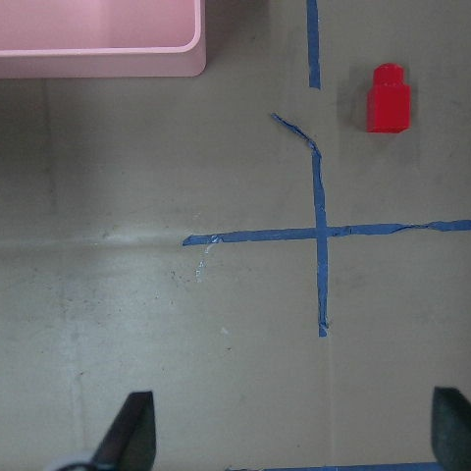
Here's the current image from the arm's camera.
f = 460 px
<question>Compute the real length of the red block.
(A) 59 millimeters (B) 205 millimeters (C) 110 millimeters</question>
<answer>(A) 59 millimeters</answer>
<question>Would the red block go between two walls 10 millimeters apart?
(A) Yes (B) No</question>
<answer>(B) No</answer>
<question>How far into the scene is the red block, counting from the camera?
(A) 698 millimeters (B) 393 millimeters</question>
<answer>(B) 393 millimeters</answer>
